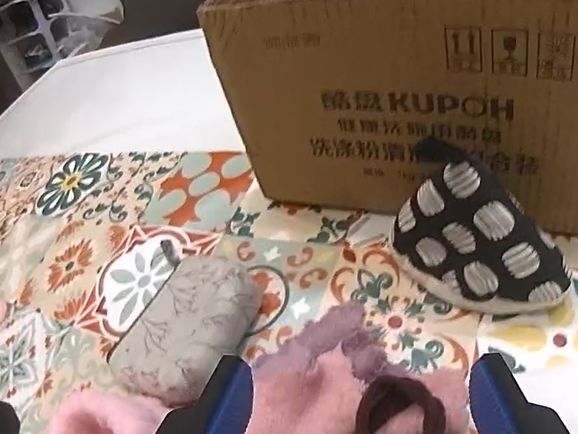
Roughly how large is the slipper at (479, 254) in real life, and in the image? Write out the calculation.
Physical size ≈ 8.9 cm
Opposite edges: (416, 188), (534, 312)
Apparent size = √((534 - 416)² + (312 - 188)²) = 171 px
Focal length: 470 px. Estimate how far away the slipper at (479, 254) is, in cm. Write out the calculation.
Depth = focal length · physical size / apparent size = 470 · 8.9 / 171 = 24.5 cm
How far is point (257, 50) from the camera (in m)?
0.233
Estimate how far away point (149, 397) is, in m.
0.229
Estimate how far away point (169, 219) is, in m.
0.347
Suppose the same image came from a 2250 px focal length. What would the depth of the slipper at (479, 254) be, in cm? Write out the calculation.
Depth = focal length · physical size / apparent size = 2250 · 8.9 / 171 = 117.1 cm
